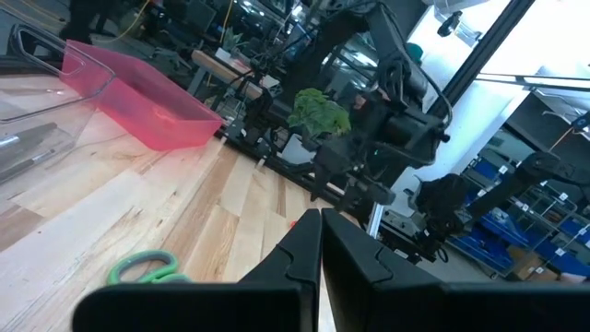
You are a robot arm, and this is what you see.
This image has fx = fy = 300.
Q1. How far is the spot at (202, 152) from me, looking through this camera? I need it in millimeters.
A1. 613

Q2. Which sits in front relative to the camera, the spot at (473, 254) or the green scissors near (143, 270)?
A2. green scissors near (143, 270)

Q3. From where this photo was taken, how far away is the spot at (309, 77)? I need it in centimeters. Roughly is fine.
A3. 69

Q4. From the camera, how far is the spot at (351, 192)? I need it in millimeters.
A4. 473

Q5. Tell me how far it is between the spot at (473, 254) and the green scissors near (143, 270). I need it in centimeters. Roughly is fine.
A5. 480

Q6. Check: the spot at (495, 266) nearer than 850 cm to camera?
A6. Yes.

